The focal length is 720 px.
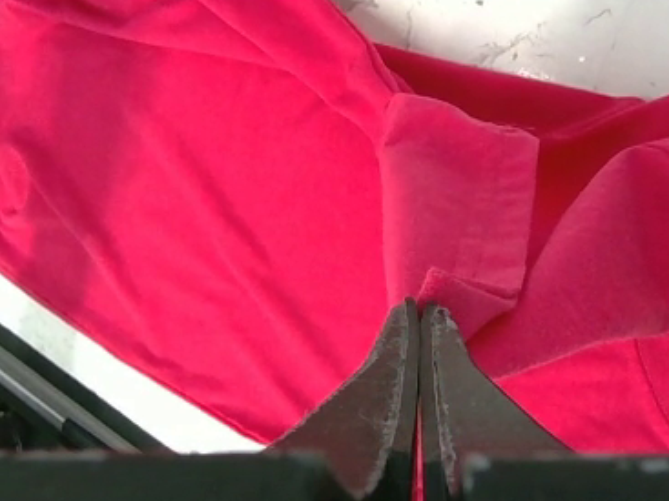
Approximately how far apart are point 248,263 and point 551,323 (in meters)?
0.28

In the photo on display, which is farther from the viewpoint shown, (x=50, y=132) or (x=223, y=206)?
(x=50, y=132)

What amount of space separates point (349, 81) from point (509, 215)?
0.20 metres

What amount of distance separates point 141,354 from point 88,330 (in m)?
0.05

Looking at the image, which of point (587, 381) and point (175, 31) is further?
point (175, 31)

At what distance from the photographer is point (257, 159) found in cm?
43.7

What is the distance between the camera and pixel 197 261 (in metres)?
0.48

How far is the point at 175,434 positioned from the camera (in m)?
0.52

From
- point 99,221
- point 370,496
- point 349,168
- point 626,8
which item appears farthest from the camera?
point 99,221

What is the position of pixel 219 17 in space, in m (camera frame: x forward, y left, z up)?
(0.423, 0.066, 0.136)

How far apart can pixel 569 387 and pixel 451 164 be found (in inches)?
7.43

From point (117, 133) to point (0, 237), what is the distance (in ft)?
0.50

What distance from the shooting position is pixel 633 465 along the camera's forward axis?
32 mm

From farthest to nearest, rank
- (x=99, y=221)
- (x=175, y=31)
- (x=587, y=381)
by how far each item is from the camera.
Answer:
(x=99, y=221), (x=175, y=31), (x=587, y=381)

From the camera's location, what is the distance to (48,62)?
1.703 feet

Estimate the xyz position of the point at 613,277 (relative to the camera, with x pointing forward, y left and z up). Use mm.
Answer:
(222, -90, -9)

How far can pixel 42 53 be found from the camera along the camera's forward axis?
1.708 ft

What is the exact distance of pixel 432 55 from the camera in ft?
1.21

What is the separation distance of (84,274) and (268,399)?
0.17m

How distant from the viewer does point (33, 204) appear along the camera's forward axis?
550 millimetres

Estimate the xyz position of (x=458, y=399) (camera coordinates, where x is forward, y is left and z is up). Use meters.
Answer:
(0.094, -0.017, -0.020)

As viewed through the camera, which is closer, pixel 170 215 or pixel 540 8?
pixel 540 8

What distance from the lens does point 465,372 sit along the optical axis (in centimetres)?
10.5
